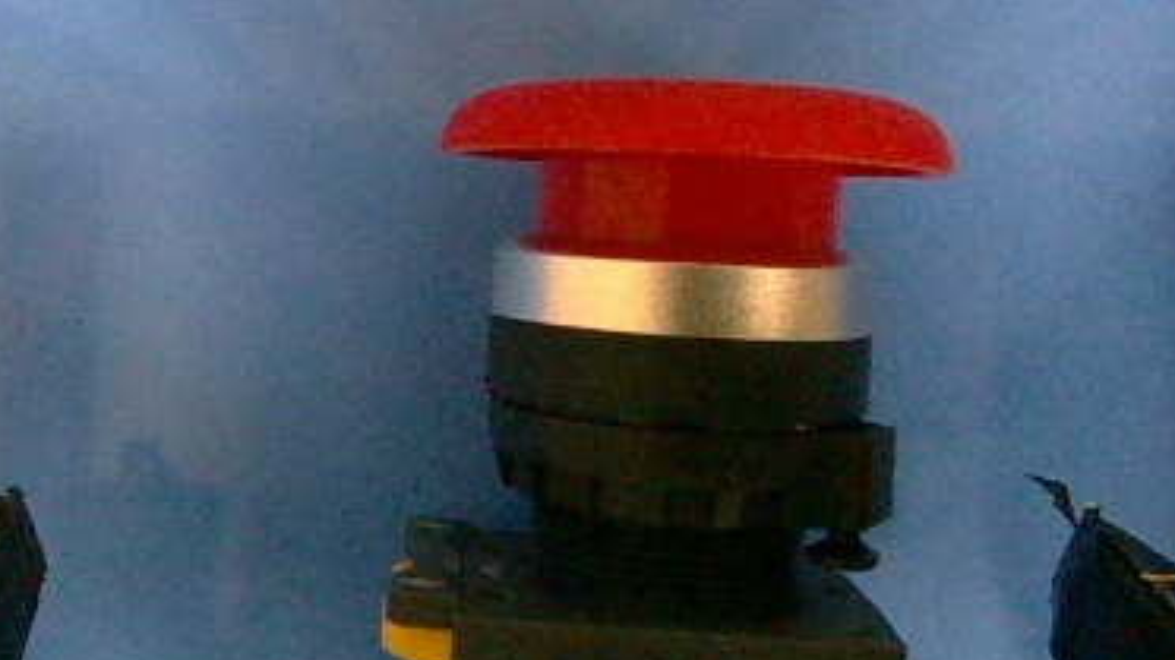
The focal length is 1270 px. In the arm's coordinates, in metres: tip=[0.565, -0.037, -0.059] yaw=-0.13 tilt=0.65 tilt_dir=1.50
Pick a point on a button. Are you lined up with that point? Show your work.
Button: at (686, 541)
Going straight down, the gripper lands at: (526, 507)
Offset right in the image ≈ 0.010 m
Offset up in the image ≈ -0.001 m
Image right, in the arm's axes = (cos(yaw), sin(yaw)) = (cos(-0.13), sin(-0.13)) = (0.992, -0.130)
Image up, in the arm's axes = (-sin(yaw), cos(yaw)) = (0.130, 0.992)
Move = offset right * image right + offset up * image up = 0.010 * (0.992, -0.130) + (-0.001) * (0.130, 0.992) = (0.010, -0.002) m
Goal = tip + move = (0.565, -0.037) + (0.010, -0.002) = (0.575, -0.039) m
Distance to move = sqrt(0.010^2 + (-0.002)^2) = 0.010 m
Lined up (within 0.02 m)? 0.010 < 0.02, so yes
